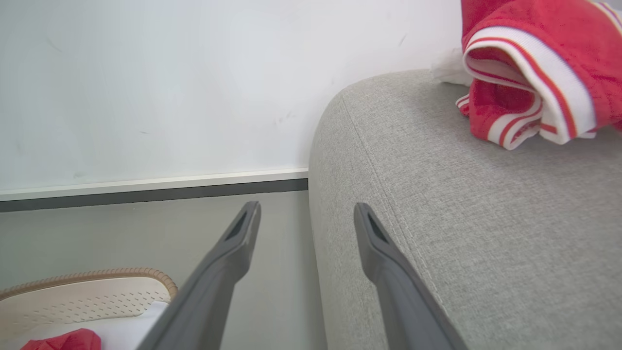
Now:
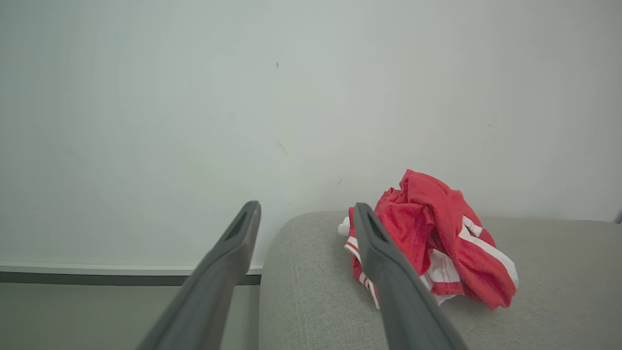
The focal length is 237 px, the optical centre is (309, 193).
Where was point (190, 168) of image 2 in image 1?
[195, 39]
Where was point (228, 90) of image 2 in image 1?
out of view
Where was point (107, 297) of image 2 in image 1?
[147, 213]
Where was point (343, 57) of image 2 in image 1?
out of view
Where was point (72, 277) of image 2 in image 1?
[108, 197]
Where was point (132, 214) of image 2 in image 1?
[144, 115]
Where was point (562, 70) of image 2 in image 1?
out of view
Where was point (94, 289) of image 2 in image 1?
[133, 207]
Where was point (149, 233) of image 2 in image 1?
[170, 139]
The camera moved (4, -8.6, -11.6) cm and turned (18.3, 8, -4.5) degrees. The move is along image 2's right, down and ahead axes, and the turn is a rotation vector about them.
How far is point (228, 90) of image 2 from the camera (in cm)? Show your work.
In image 1: out of view, so can't triangulate
Estimated depth ≈ 47.2 cm
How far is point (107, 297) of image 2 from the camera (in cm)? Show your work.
In image 1: (147, 213)
Lens distortion: too large to triangulate
Estimated depth ≈ 59.4 cm
